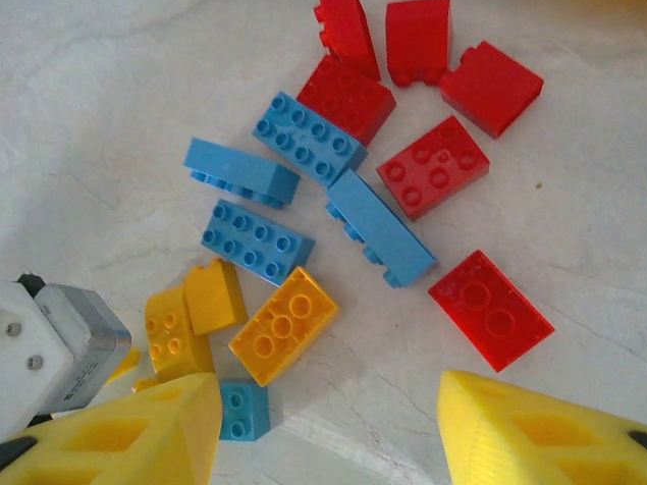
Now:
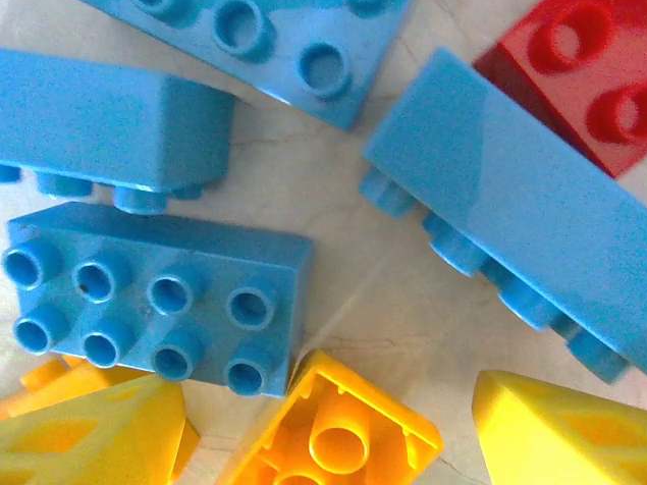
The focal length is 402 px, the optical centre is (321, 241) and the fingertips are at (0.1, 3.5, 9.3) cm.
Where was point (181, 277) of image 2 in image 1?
[266, 227]
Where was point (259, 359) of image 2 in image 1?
[279, 264]
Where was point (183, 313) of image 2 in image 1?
[261, 240]
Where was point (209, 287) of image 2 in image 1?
[272, 234]
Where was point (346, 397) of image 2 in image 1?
[307, 282]
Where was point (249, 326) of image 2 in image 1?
[280, 250]
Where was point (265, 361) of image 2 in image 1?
[280, 265]
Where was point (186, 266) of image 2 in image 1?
[268, 225]
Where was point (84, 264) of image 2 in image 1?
[238, 215]
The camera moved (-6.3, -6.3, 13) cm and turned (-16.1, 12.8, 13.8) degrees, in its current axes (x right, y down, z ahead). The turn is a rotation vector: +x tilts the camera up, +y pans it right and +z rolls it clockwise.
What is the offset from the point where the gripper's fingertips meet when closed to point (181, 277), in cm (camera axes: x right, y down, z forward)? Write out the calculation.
In image 1: (266, 227)
Lens distortion: small
With the camera's turn undone = (266, 227) rotated by (16.1, -12.8, -13.8) degrees = (149, 133)
Shift in y = 133 - 277 = -144 px
Pixels from centre = 133 - 241 = -108 px
Depth = (focal length * move down - pixels from centre * move ahead) / shift = (402 * (-6.3) - (-108) * 13) / (-144) = (-2532.6 - (-1404)) / (-144) = -1128.6 / (-144) = 7.8 cm
Right of the camera = (x - centre x) * depth / focal length = (181 - 321) * 7.8 / 402 = -2.7 cm
Down from the camera = (y - centre y) * depth / focal length = (277 - 241) * 7.8 / 402 = 0.7 cm
From the fingertips = (right, down, depth) - fingertips = (-2.7, 0.7, 7.8) - (0.1, 3.5, 9.3) = (-2.8, -2.8, -1.5) cm
Would closing now pinch that exact spot? no
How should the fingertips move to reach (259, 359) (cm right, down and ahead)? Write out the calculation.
In image 1: (279, 264)
Lens distortion: small
With the camera's turn undone = (279, 264) rotated by (16.1, -12.8, -13.8) degrees = (176, 170)
Shift in y = 170 - 359 = -189 px
Pixels from centre = 170 - 241 = -71 px
Depth = (focal length * move down - pixels from centre * move ahead) / shift = (402 * (-6.3) - (-71) * 13) / (-189) = (-2532.6 - (-923)) / (-189) = -1609.6 / (-189) = 8.5 cm
Right of the camera = (x - centre x) * depth / focal length = (259 - 321) * 8.5 / 402 = -1.3 cm
Down from the camera = (y - centre y) * depth / focal length = (359 - 241) * 8.5 / 402 = 2.5 cm
From the fingertips = (right, down, depth) - fingertips = (-1.3, 2.5, 8.5) - (0.1, 3.5, 9.3) = (-1.4, -1.0, -0.8) cm
Would closing now pinch that exact spot? maybe
